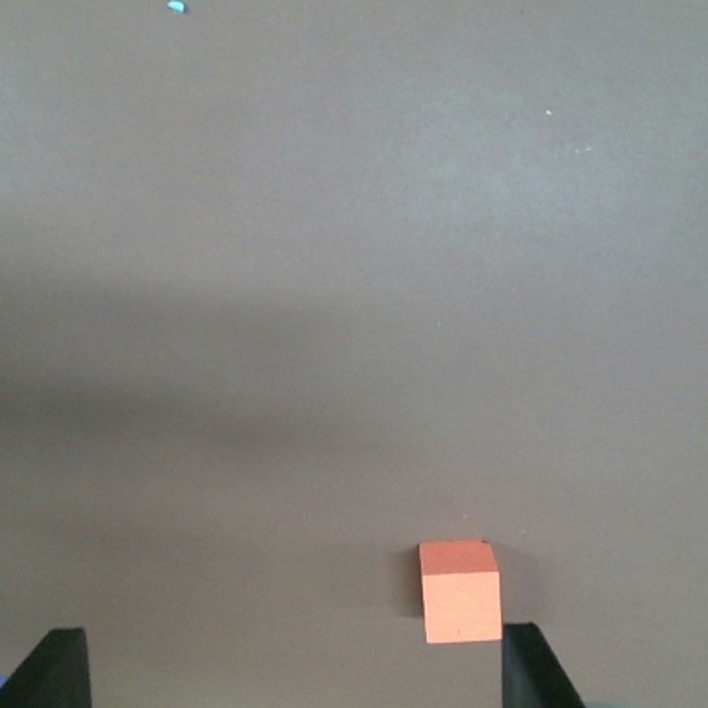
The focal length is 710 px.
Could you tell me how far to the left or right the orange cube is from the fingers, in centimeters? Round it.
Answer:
10 centimetres to the right, roughly.
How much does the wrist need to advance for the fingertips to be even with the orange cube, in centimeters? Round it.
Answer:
I'd say 38 centimetres.
